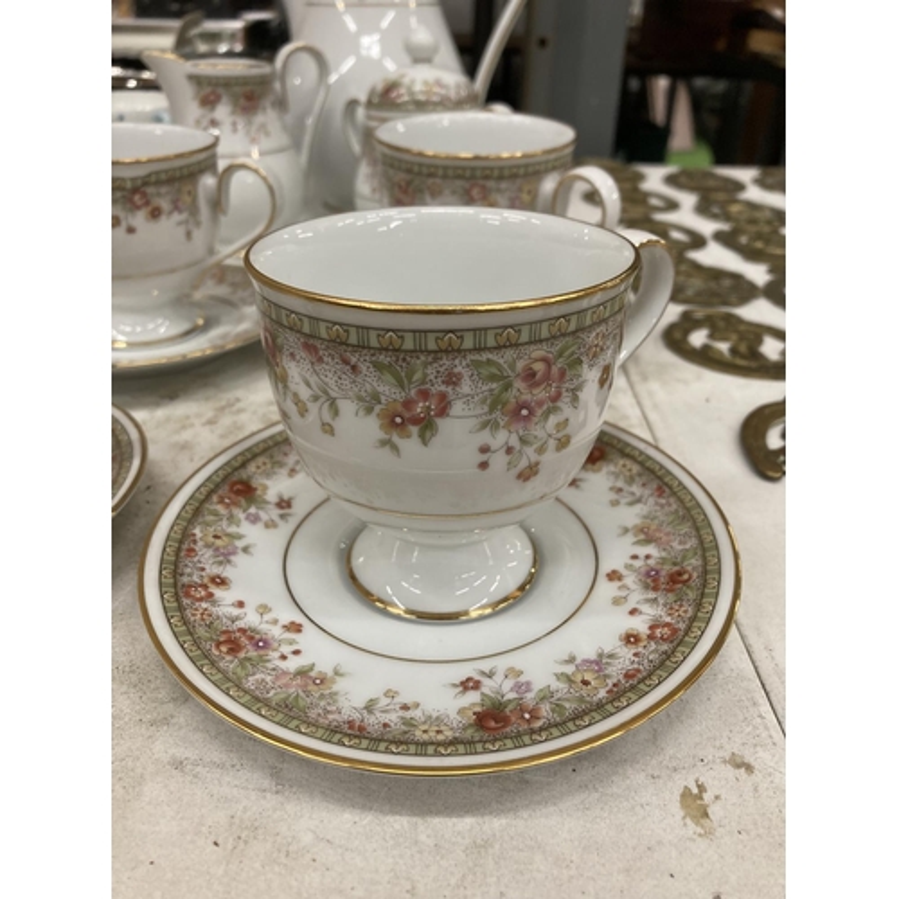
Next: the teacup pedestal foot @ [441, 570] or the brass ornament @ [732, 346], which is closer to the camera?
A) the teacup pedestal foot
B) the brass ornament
A) the teacup pedestal foot
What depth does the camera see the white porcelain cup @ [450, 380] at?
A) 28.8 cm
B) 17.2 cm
A) 28.8 cm
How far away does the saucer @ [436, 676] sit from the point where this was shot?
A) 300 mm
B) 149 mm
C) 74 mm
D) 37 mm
A) 300 mm
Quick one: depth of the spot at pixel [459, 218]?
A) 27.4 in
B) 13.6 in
B) 13.6 in
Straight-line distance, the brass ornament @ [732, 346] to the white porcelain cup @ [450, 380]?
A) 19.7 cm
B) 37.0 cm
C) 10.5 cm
A) 19.7 cm
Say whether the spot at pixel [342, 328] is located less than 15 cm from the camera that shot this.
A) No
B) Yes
A) No
